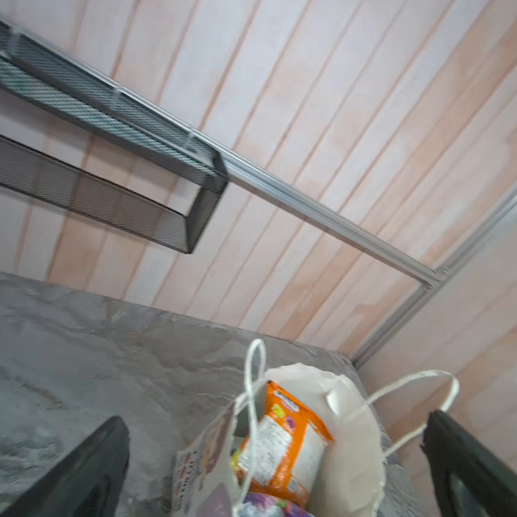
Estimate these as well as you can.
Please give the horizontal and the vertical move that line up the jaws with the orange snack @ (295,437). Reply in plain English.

2.2 cm to the right and 27.2 cm down in the tool frame.

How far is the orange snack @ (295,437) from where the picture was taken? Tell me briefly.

Approximately 37.6 cm.

